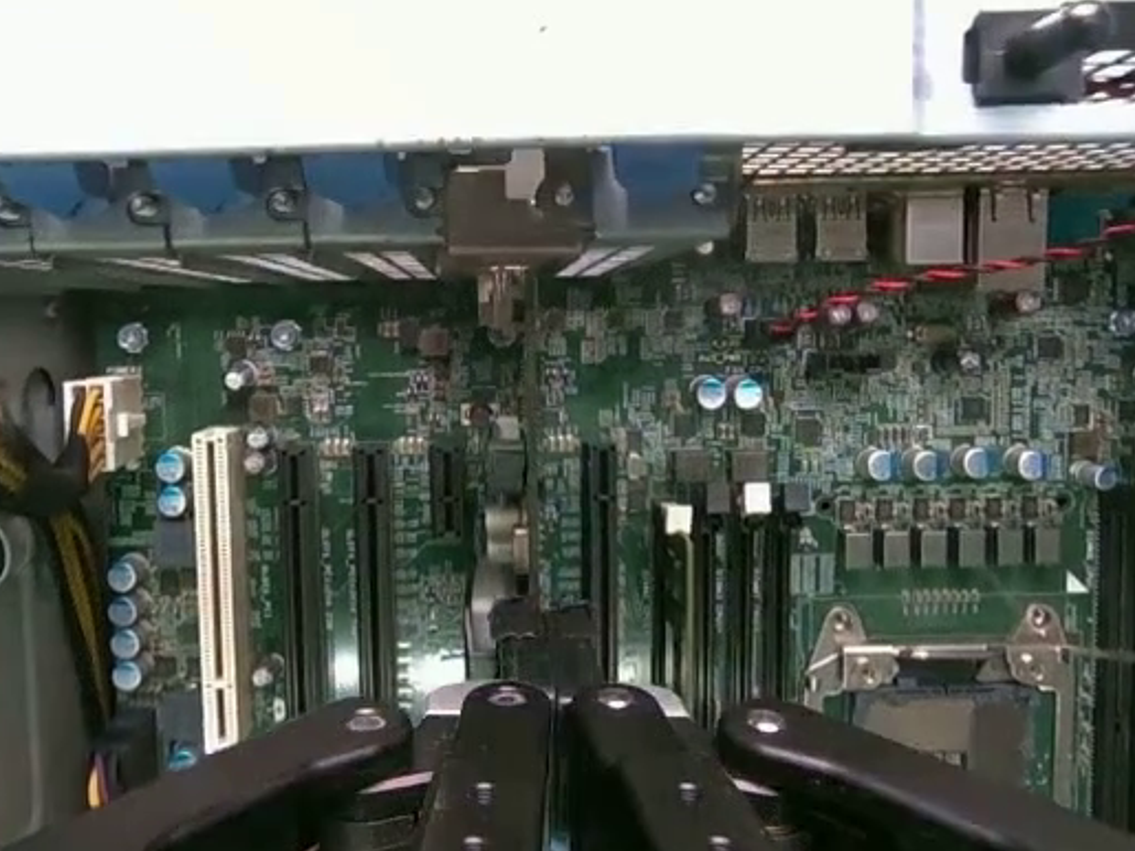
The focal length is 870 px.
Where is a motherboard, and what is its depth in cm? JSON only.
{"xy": [827, 508], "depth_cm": 23.7}
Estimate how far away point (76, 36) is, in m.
0.084
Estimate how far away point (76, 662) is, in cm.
23.1
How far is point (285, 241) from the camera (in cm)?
12.7
